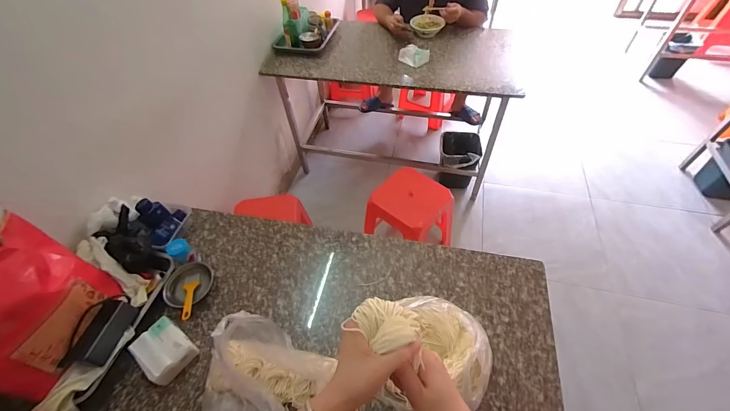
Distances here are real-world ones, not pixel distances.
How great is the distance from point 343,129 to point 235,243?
1590 mm

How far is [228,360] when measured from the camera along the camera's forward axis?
67.3 cm

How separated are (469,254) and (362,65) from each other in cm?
103.7

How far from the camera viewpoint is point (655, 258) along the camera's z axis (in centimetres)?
159.2

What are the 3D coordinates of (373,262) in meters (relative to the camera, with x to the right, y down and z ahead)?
(0.023, 0.152, 0.856)

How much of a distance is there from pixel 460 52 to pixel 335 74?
600 mm

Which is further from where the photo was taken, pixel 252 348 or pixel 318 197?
pixel 318 197

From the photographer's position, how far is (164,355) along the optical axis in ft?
2.231

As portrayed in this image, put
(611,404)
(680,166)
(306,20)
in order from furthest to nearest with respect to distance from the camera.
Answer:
(680,166)
(306,20)
(611,404)

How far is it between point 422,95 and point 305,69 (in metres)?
1.353

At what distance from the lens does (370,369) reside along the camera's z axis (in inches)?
13.20

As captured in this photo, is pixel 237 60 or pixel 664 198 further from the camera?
pixel 664 198

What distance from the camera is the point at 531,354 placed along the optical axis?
0.701m

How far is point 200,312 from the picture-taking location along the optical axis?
791 mm

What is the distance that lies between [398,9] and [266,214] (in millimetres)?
1329

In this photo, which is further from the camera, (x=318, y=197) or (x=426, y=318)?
(x=318, y=197)

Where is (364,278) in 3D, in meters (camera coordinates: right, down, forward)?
(-0.002, 0.188, 0.829)

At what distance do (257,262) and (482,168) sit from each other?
1284mm

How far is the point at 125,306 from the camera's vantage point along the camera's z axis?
0.743 meters

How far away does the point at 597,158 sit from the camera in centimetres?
208.2

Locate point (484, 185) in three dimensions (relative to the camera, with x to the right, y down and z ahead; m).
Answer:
(0.721, -0.118, 1.937)

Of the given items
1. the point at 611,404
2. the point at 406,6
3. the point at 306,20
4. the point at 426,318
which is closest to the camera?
the point at 426,318

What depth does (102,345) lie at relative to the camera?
0.673 meters
